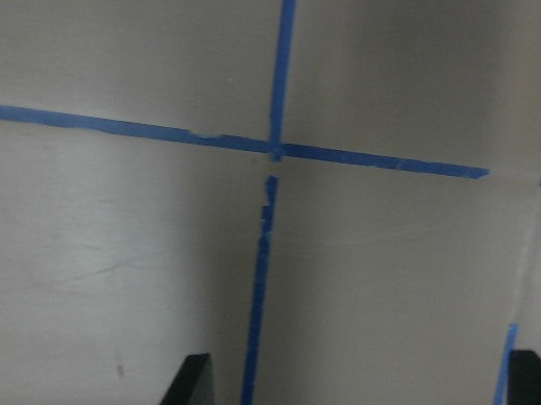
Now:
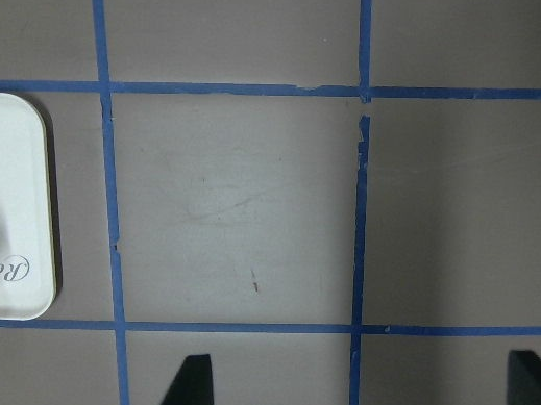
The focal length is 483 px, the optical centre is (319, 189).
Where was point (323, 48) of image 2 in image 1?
[229, 92]
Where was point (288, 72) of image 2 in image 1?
[182, 115]
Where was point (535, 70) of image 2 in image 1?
[463, 144]
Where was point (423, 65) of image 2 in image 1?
[344, 125]
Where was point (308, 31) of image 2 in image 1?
[211, 69]
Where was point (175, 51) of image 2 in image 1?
[32, 72]
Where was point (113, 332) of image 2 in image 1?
out of view
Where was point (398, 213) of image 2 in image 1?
[301, 291]
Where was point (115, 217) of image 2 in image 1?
out of view
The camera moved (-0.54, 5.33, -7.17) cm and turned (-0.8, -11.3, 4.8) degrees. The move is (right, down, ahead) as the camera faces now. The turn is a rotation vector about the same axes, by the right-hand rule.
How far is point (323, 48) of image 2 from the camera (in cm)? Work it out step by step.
Same point in image 1: (229, 92)
Lens distortion: small
With the camera's turn undone = (229, 92) rotated by (0.8, 11.3, -4.8) degrees = (317, 91)
Parallax in y = 91 - 48 = 43 px
Pixels from centre = 91 - 189 = -98 px
Depth = (focal length * move down - pixels from centre * move ahead) / parallax = (483 * 5.33 - (-98) * (-7.17)) / 43 = (2574.39 - 702.66) / 43 = 1871.73 / 43 = 43.5 cm
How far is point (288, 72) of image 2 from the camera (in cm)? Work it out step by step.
Same point in image 1: (182, 115)
Lens distortion: small
With the camera's turn undone = (182, 115) rotated by (0.8, 11.3, -4.8) degrees = (275, 118)
Parallax in y = 118 - 72 = 46 px
Pixels from centre = 118 - 189 = -71 px
Depth = (focal length * move down - pixels from centre * move ahead) / parallax = (483 * 5.33 - (-71) * (-7.17)) / 46 = (2574.39 - 509.07) / 46 = 2065.32 / 46 = 44.9 cm
